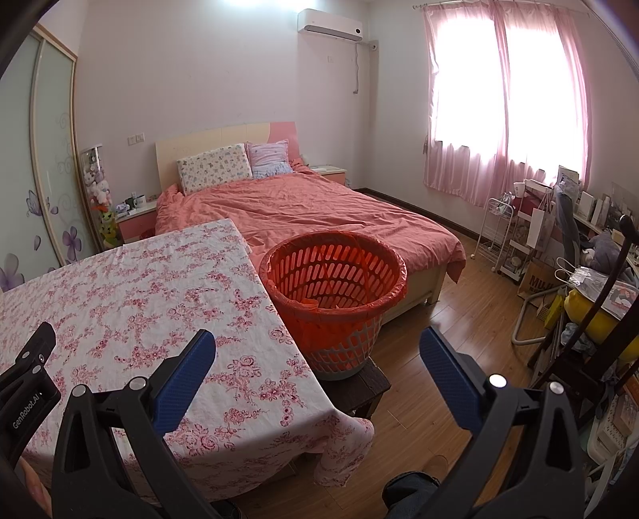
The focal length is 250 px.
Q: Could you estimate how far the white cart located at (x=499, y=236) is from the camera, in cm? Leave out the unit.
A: 183.0
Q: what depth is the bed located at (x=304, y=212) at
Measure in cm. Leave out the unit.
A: 141.3
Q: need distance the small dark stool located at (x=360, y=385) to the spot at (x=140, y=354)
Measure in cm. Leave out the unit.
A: 44.7
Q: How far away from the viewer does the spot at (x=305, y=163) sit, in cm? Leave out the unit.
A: 268.2
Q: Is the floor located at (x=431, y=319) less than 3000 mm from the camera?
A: Yes.
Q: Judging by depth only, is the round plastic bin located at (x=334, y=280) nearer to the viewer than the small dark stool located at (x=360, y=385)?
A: No.
